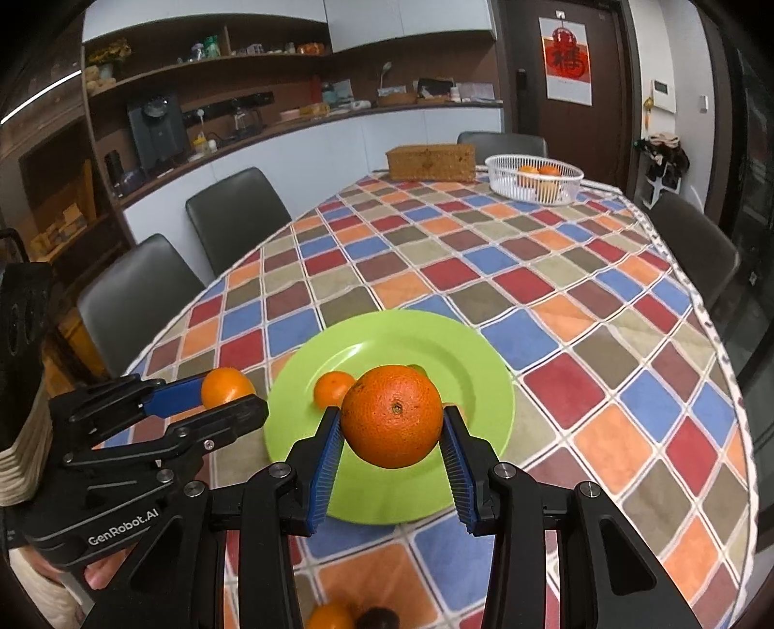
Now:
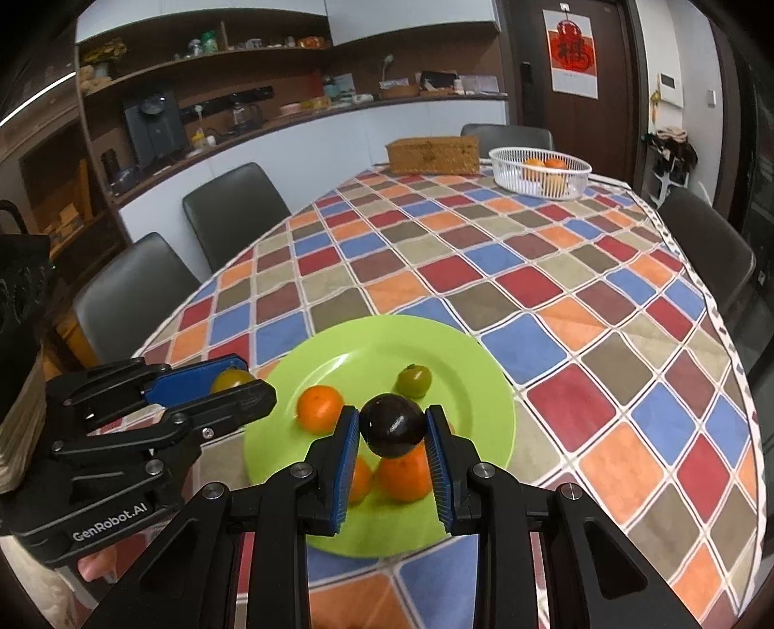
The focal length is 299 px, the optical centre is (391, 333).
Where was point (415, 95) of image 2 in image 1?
[412, 102]
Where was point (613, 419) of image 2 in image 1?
[603, 401]
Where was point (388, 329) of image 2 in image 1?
[395, 323]
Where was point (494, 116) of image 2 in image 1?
[489, 123]
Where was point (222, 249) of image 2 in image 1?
[224, 252]
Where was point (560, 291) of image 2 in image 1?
[552, 289]
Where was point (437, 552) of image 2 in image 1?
[448, 520]
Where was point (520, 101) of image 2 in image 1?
[515, 108]
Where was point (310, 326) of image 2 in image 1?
[320, 321]
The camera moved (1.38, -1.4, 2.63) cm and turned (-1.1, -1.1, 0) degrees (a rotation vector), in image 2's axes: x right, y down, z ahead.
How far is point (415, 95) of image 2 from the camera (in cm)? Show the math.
In image 1: (412, 102)
Lens distortion: too large to triangulate
Estimated depth ≈ 140.7 cm
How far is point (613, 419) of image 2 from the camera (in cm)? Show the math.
In image 1: (603, 401)
Lens distortion: too large to triangulate
Estimated depth ≈ 19.7 cm
